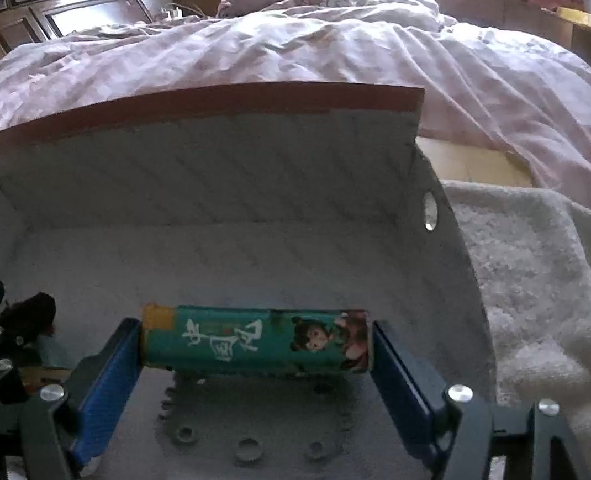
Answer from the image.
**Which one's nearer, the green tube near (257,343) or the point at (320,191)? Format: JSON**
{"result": "green tube near (257,343)"}

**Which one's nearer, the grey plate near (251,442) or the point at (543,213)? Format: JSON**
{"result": "grey plate near (251,442)"}

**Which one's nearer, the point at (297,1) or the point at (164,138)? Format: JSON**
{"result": "point at (164,138)"}

